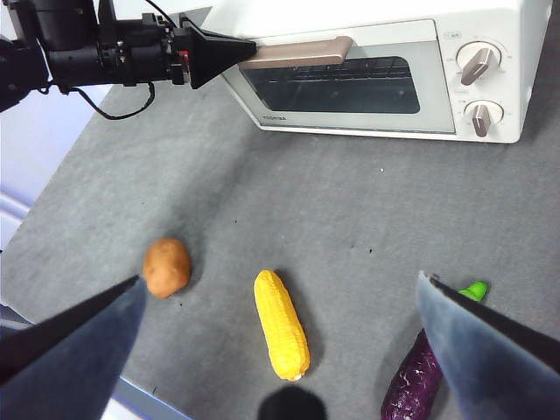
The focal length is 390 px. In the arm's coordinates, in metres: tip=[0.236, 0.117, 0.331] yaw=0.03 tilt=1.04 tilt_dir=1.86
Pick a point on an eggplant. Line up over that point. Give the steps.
Eggplant: at (419, 384)
Going straight down, the gripper lands at: (410, 412)
Error right in the image: about 0.012 m
Error up in the image: about 0.022 m
Image right, in the arm's axes = (cos(yaw), sin(yaw)) = (cos(0.03), sin(0.03)) = (1.000, 0.030)
Image up, in the arm's axes = (-sin(yaw), cos(yaw)) = (-0.030, 1.000)
Move = error right * image right + error up * image up = 0.012 * (1.000, 0.030) + 0.022 * (-0.030, 1.000) = (0.011, 0.022) m
New position = tip + move = (0.236, 0.117) + (0.011, 0.022) = (0.247, 0.139) m
Length of the move = sqrt(0.011^2 + 0.022^2) = 0.025 m
Lined up before the move (within 0.02 m)? 0.025 >= 0.02, so no
